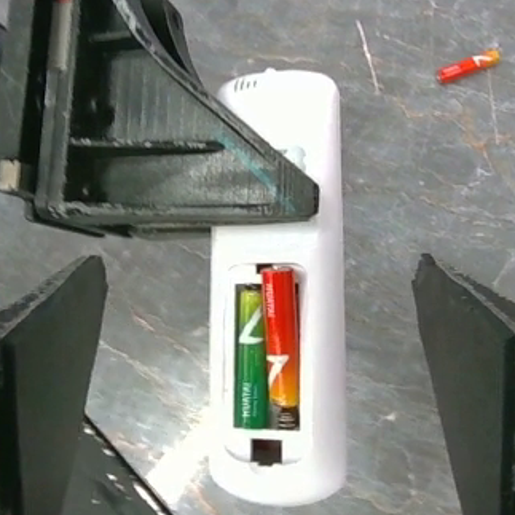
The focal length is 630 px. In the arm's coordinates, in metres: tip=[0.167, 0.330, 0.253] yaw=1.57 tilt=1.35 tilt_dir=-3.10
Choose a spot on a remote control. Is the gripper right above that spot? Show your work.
Remote control: at (322, 290)
Where the gripper would land: (290, 324)
Offset right in the picture ≈ 0.011 m
Offset up in the picture ≈ 0.011 m
Picture right, in the arm's axes = (cos(yaw), sin(yaw)) = (cos(1.57), sin(1.57)) = (0.001, 1.000)
Picture up, in the arm's axes = (-sin(yaw), cos(yaw)) = (-1.000, 0.001)
Move = offset right × picture right + offset up × picture up = 0.011 × (0.001, 1.000) + 0.011 × (-1.000, 0.001) = (-0.011, 0.011) m
Goal = tip + move = (0.167, 0.330) + (-0.011, 0.011) = (0.156, 0.341) m
Length of the move = √((-0.011)² + 0.011²) = 0.016 m
Lined up (within 0.02 m)? 0.016 < 0.02, so yes
